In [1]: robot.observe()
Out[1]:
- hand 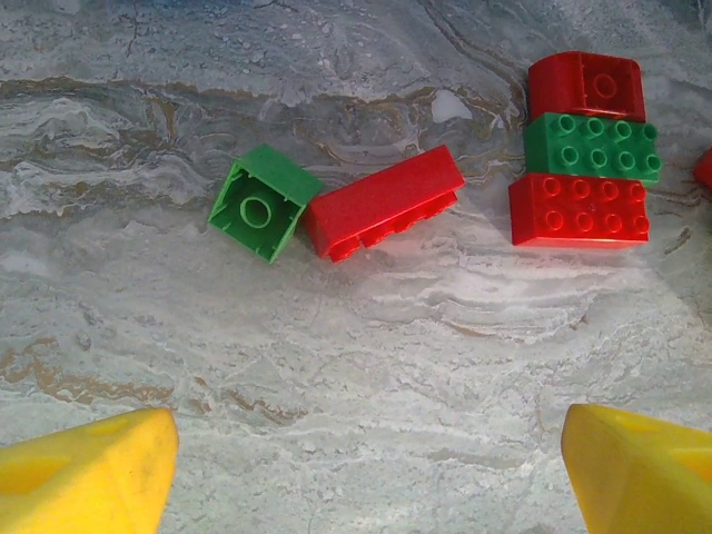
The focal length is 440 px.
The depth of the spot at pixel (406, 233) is 20.7 cm.
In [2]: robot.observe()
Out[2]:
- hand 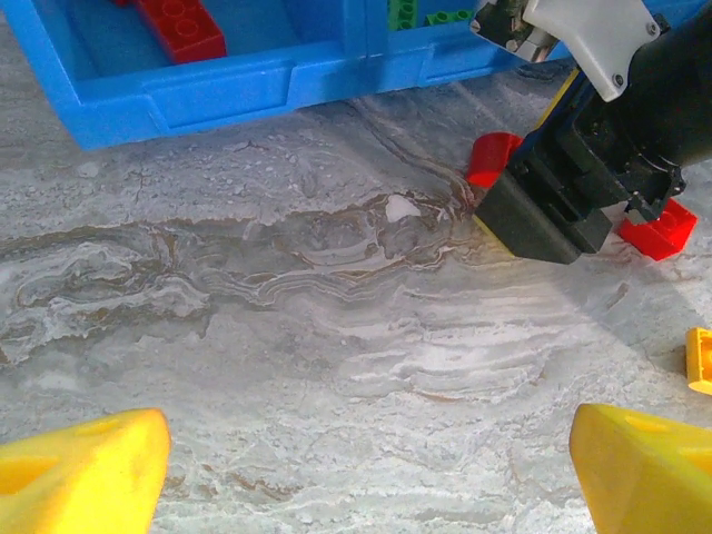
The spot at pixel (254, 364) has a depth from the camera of 22.4 cm.
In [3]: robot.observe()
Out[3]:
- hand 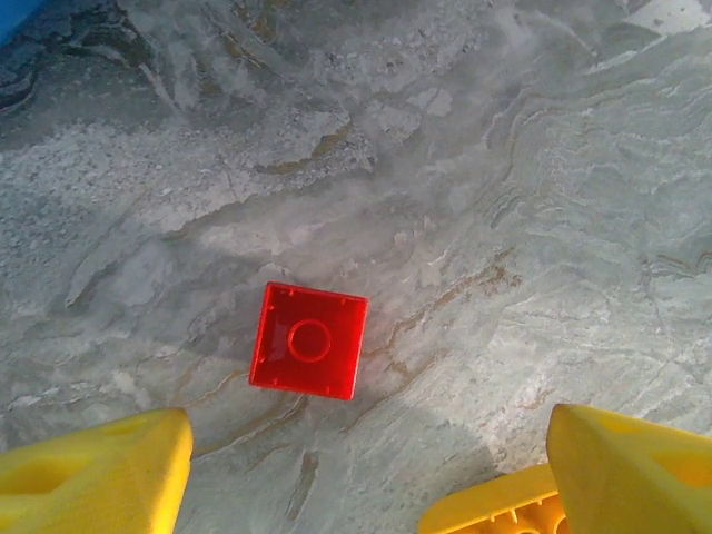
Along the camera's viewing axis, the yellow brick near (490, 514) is 13.3 cm out.
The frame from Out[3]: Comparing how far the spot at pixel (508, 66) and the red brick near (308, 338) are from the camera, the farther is the spot at pixel (508, 66).
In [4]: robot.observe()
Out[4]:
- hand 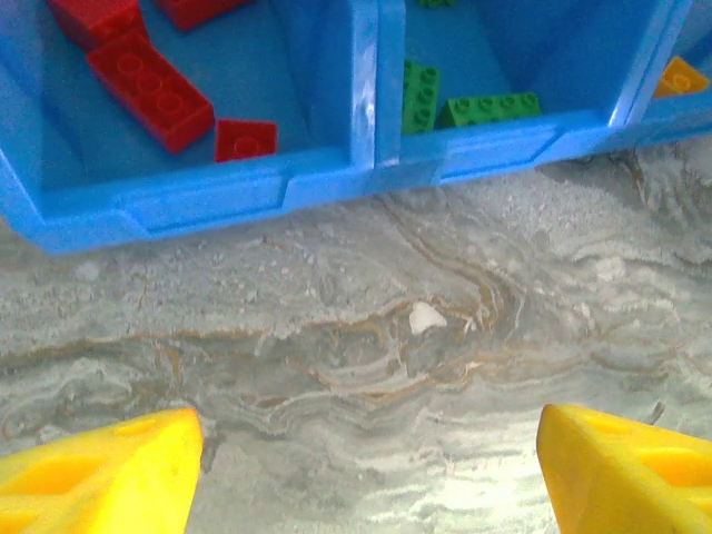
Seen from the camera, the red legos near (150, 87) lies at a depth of 23.5 cm.
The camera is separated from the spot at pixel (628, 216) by 29.9 cm.
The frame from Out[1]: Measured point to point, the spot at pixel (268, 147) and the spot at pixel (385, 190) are 5.4 cm apart.
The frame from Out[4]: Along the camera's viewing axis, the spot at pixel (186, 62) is 26.6 cm out.
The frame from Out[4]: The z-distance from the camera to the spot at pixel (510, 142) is 23.4 cm.
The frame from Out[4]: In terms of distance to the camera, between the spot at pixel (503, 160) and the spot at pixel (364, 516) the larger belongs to the spot at pixel (503, 160).
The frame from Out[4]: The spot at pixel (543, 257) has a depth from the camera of 27.5 cm.
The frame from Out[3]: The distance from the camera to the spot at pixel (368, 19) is 16.8 cm.
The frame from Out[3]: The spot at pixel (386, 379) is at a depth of 15.8 cm.
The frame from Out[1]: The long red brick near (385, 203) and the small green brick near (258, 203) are 5.2 cm apart.
